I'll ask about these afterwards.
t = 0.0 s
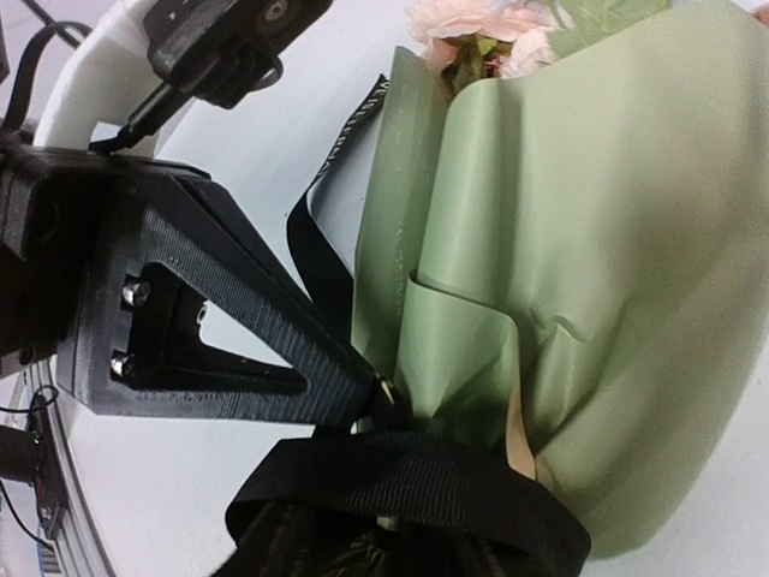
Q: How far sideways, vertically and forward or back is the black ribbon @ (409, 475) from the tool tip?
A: In the end effector's own frame, reaching the black ribbon @ (409, 475) takes a move of 4 mm to the right, 24 mm up and 12 mm back.
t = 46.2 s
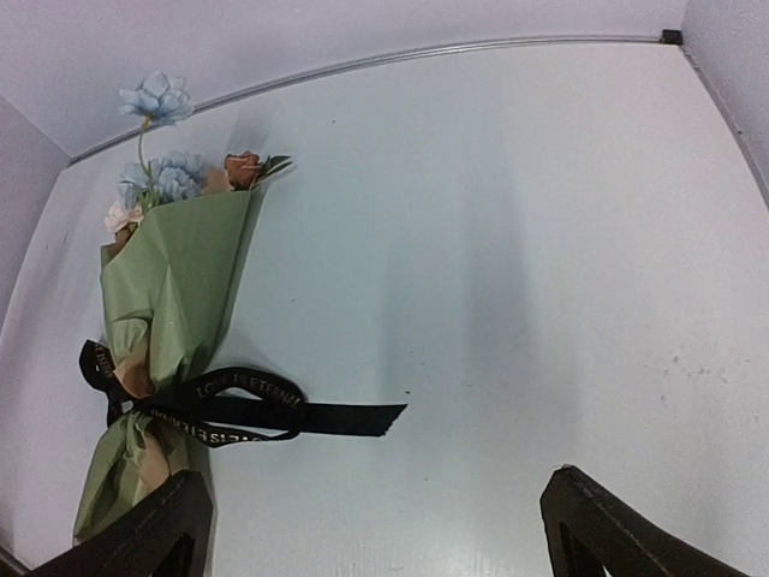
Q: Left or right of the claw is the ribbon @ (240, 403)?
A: With respect to the fingers, the ribbon @ (240, 403) is located on the left.
